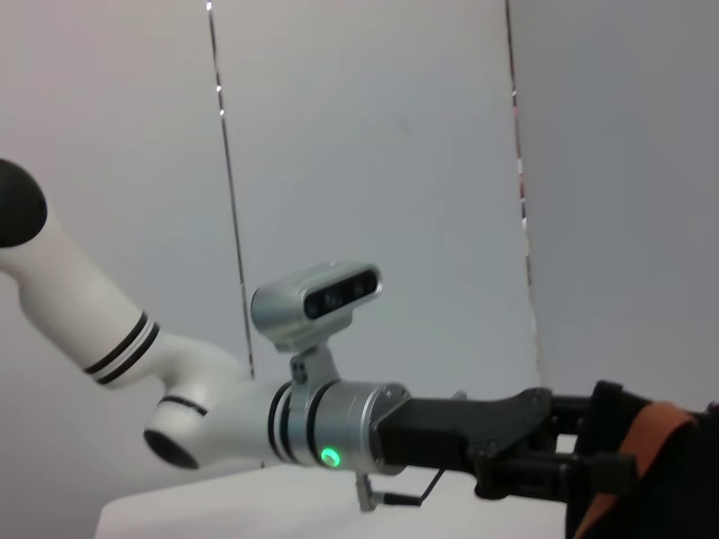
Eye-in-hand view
[request] From where the camera sits, does the spot at pixel column 25, row 438 lie nearer than the spot at pixel column 457, row 135?
[reply] Yep
[request] Which of these two is further from the camera: the spot at pixel column 358, row 420, the spot at pixel column 453, row 499?
[reply] spot at pixel column 453, row 499
[request] Guess how far the spot at pixel column 444, row 493 is from the lens. I need it in mm. Digits only.
[reply] 707
[request] Tell me how far into the scene the spot at pixel column 276, row 221 sits, measured from the camera. I need it in mm. Digits only.
[reply] 843
[request] If you measured straight from the spot at pixel column 444, row 493 to the spot at pixel column 106, row 247 with a ruler, what would you get in mm? Digits only.
[reply] 471
[request] What's the length of the vector from the spot at pixel column 276, row 221 to the spot at pixel column 457, row 135 in mm? Digits only.
[reply] 267
